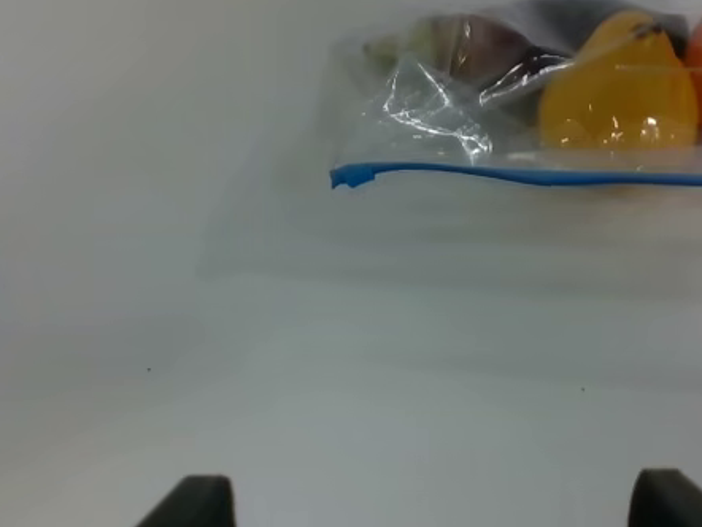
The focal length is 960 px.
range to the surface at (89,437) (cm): 34.8
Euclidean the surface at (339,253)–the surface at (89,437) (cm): 12.6
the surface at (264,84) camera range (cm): 47.5
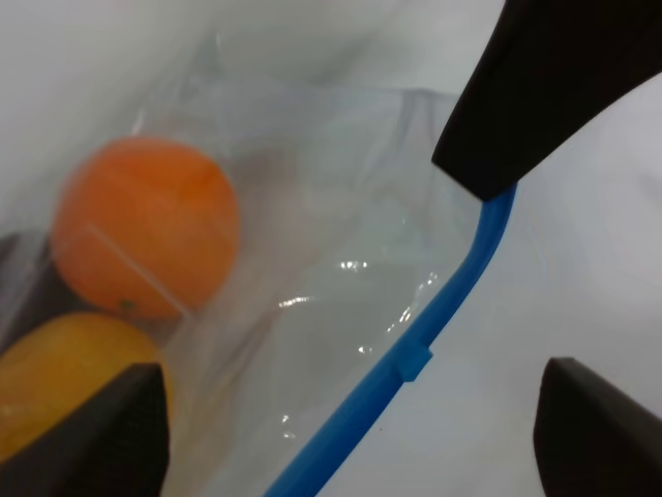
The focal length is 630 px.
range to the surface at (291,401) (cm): 26.2
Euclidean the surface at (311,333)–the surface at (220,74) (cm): 14.6
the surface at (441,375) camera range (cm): 25.9
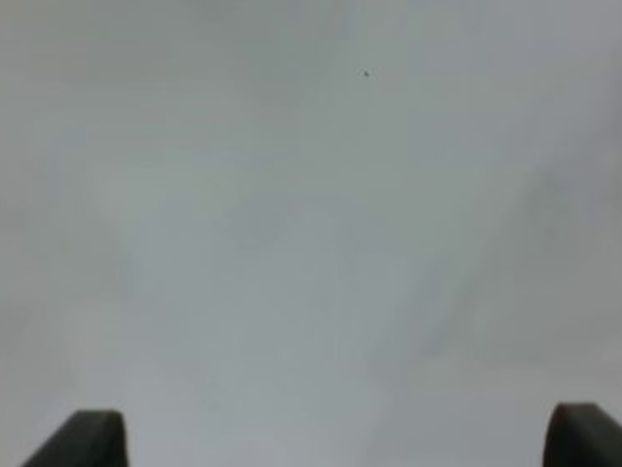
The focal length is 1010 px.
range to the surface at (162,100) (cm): 25.6
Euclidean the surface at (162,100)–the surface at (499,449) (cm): 11.8
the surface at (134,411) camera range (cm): 24.1
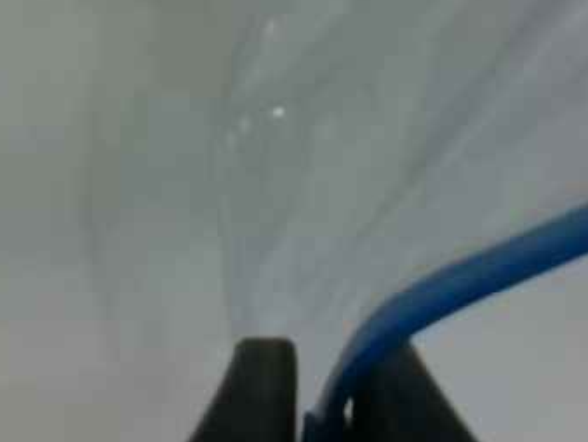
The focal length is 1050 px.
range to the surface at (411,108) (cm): 21.8
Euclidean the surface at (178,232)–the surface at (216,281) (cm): 1.2
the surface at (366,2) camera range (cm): 21.9
